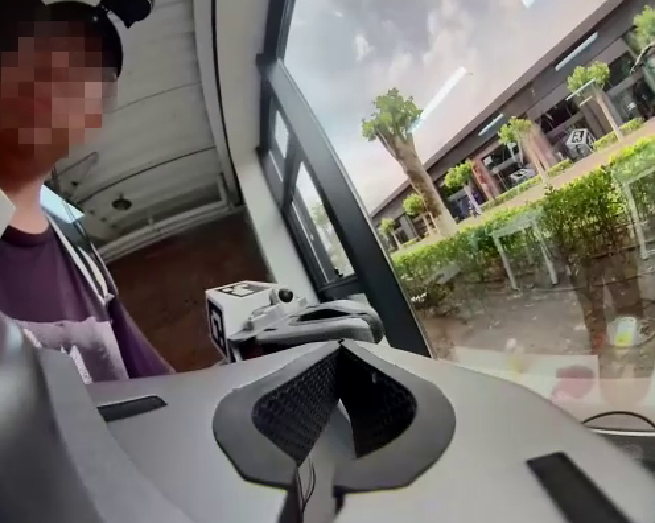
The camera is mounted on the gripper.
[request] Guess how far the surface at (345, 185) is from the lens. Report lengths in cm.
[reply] Approximately 67.0 centimetres.
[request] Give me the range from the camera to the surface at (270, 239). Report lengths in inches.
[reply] It's 55.8 inches away.
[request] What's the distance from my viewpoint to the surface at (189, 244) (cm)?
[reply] It's roughly 207.3 centimetres from the lens.
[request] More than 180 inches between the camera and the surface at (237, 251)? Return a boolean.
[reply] false
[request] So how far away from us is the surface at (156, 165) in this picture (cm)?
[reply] It's roughly 139.9 centimetres from the lens.
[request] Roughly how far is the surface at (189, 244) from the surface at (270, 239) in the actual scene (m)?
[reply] Around 1.363 metres.
